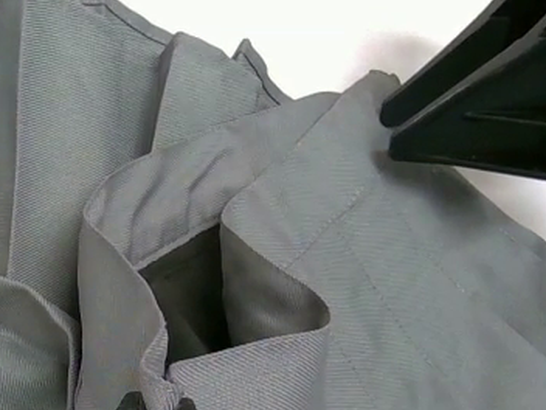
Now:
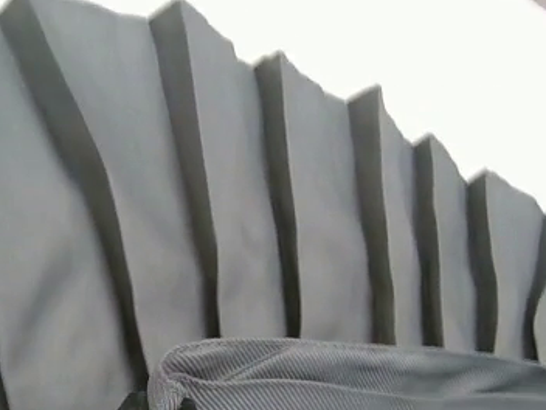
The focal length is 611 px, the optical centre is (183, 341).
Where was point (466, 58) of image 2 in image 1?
out of view
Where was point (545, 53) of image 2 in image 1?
out of view
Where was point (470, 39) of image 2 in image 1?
out of view
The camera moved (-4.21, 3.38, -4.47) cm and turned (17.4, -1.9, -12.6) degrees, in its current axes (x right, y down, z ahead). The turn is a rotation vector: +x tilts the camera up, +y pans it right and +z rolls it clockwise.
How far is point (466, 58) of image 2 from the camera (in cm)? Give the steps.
In image 1: out of view, so can't triangulate
Depth by eye ≈ 50.4 cm
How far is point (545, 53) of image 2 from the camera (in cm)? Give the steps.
In image 1: out of view, so can't triangulate
Depth by eye ≈ 58.2 cm
